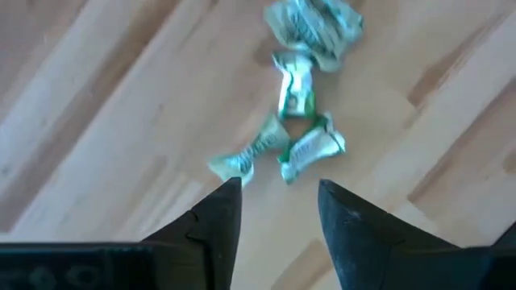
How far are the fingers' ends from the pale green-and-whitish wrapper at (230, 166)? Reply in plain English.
7.7 centimetres.
